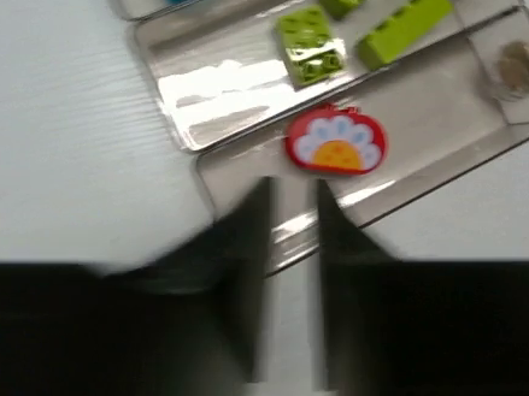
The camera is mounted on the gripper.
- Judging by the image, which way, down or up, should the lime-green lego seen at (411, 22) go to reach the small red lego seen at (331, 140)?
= down
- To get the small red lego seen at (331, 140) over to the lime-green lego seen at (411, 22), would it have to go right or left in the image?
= right
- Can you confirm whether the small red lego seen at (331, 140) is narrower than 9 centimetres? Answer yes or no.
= Yes.
